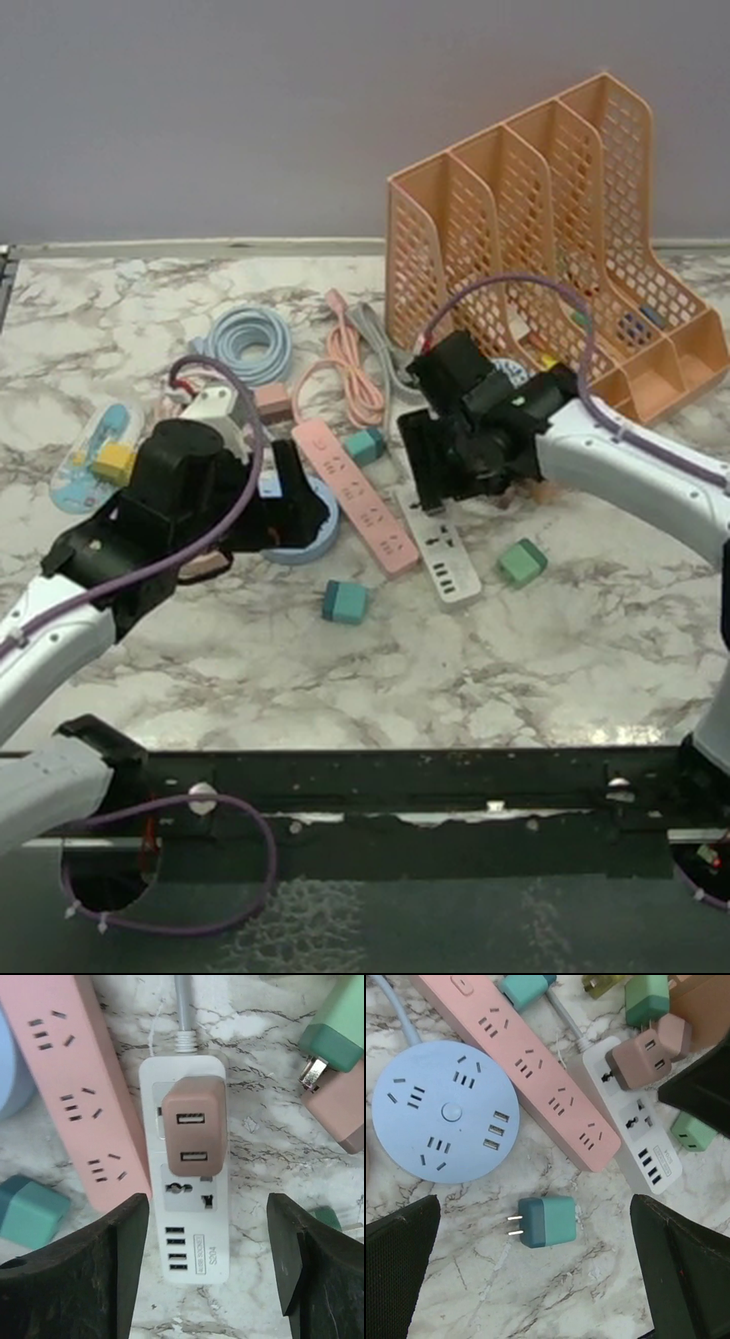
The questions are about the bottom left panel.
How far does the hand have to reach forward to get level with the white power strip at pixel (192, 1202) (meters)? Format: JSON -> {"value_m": 0.033}
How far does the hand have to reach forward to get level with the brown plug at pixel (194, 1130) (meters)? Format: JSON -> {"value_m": 0.021}
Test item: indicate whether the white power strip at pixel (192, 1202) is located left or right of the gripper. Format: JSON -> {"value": "left"}
